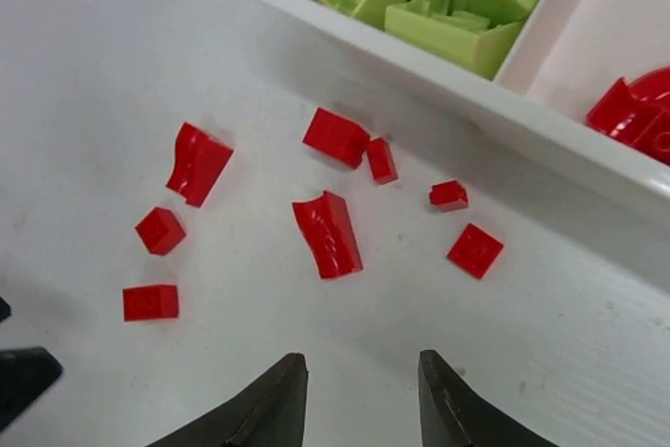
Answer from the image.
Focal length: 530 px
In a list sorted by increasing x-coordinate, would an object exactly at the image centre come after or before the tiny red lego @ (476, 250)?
before

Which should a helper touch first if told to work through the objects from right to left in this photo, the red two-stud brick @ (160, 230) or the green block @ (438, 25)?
the green block

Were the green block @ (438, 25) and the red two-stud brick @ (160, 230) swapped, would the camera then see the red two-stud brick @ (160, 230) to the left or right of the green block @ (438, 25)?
right

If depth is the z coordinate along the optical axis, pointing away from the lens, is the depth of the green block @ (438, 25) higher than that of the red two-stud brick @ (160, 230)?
no

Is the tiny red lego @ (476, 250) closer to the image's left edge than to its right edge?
no

